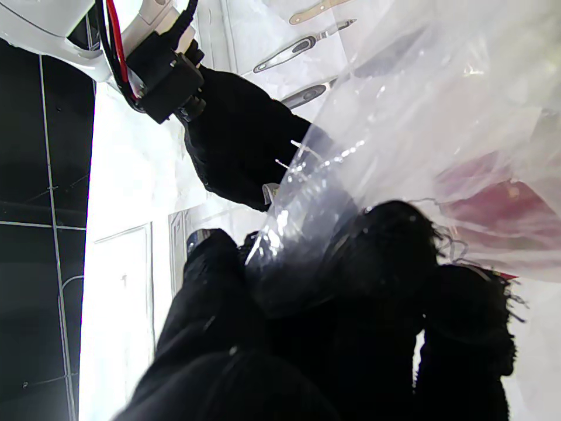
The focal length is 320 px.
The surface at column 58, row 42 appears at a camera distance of 21.6 cm.
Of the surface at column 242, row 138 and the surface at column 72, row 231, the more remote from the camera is the surface at column 72, row 231.
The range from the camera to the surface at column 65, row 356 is 175.2 cm.
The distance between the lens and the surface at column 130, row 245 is 70.1 cm.
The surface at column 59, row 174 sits 195.7 cm from the camera.
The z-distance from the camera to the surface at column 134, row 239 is 70.0 cm.
